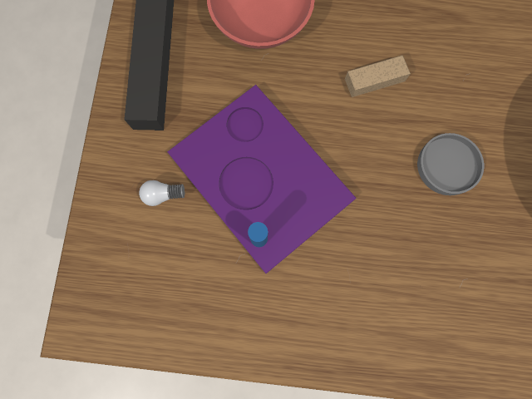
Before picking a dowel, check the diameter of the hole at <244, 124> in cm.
3.1
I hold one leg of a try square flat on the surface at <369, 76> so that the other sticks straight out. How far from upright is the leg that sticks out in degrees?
0
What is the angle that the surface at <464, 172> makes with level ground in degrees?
0
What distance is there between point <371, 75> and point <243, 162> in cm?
13.4
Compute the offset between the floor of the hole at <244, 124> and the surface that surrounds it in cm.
0.4
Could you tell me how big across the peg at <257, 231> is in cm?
1.4
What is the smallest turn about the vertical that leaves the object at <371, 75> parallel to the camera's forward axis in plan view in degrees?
73
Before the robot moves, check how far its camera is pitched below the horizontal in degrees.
79
